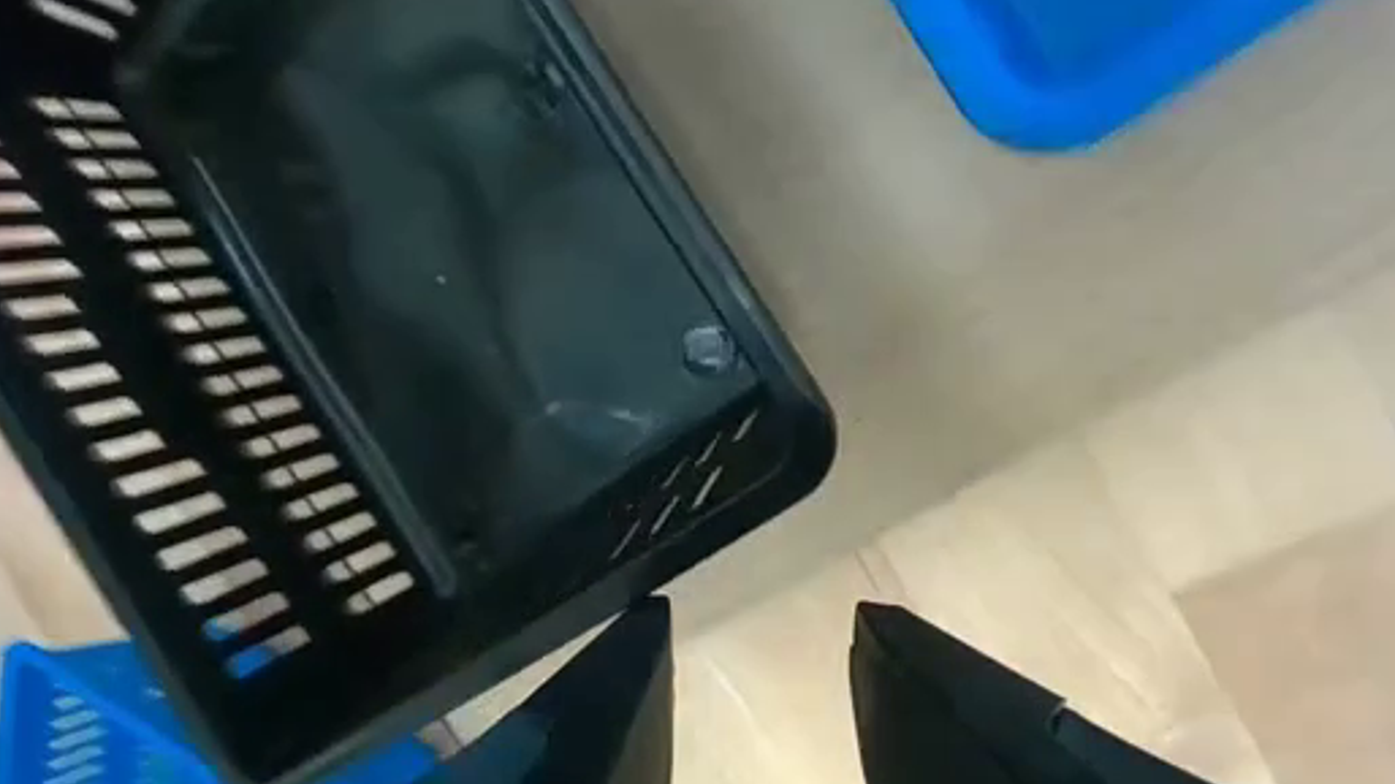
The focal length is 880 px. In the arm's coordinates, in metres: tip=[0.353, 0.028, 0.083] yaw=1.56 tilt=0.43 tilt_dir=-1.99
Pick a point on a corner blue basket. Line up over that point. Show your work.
Corner blue basket: pixel (88, 747)
Going straight down, the gripper lands at: (852, 545)
Gap right in the picture ~ -0.207 m
Gap up in the picture ~ -0.078 m
Picture right, in the arm's axes = (cos(yaw), sin(yaw)) = (cos(1.56), sin(1.56)) = (0.011, 1.000)
Picture up, in the arm's axes = (-sin(yaw), cos(yaw)) = (-1.000, 0.011)
Move = gap right * picture right + gap up * picture up = -0.207 * (0.011, 1.000) + (-0.078) * (-1.000, 0.011) = (0.076, -0.208) m
Goal = tip + move = (0.353, 0.028) + (0.076, -0.208) = (0.429, -0.180) m
Distance to move = sqrt(0.076**2 + (-0.208)**2) = 0.221 m
Lined up to begin with (within 0.02 m)? 0.221 >= 0.02, so no
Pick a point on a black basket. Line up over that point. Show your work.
Black basket: pixel (389, 378)
Going straight down, the gripper lands at: (852, 545)
Gap right in the picture ~ -0.094 m
Gap up in the picture ~ 0.026 m
Picture right, in the arm's axes = (cos(yaw), sin(yaw)) = (cos(1.56), sin(1.56)) = (0.011, 1.000)
Picture up, in the arm's axes = (-sin(yaw), cos(yaw)) = (-1.000, 0.011)
Move = gap right * picture right + gap up * picture up = -0.094 * (0.011, 1.000) + 0.026 * (-1.000, 0.011) = (-0.027, -0.094) m
Goal = tip + move = (0.353, 0.028) + (-0.027, -0.094) = (0.326, -0.066) m
Distance to move = sqrt((-0.027)**2 + (-0.094)**2) = 0.098 m
Lined up to begin with (within 0.02 m)? 0.098 >= 0.02, so no
